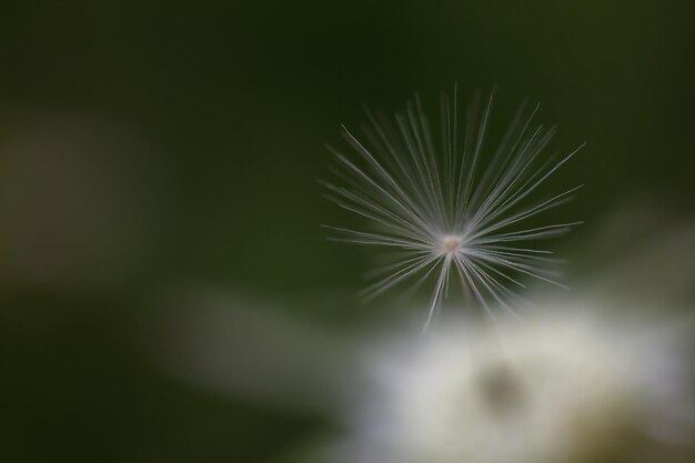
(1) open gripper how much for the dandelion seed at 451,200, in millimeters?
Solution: 12 millimeters
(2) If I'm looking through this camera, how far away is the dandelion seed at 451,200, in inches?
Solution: 2.2 inches
